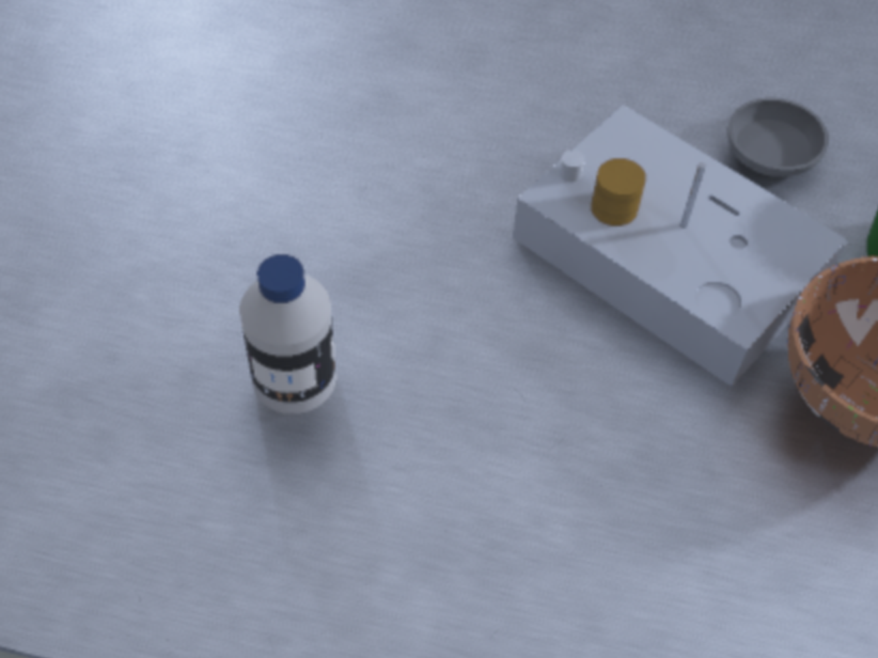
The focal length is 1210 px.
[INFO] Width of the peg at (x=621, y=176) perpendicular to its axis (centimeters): 3.5 cm
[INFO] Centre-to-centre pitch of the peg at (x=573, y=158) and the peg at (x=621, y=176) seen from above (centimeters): 4.5 cm
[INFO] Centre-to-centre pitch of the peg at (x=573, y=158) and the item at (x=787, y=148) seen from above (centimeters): 18.8 cm
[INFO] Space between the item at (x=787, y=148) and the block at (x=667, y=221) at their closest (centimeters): 4.3 cm
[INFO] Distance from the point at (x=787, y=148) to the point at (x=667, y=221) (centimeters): 16.8 cm
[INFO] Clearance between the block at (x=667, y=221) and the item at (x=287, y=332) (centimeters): 17.8 cm
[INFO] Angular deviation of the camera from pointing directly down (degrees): 35 degrees
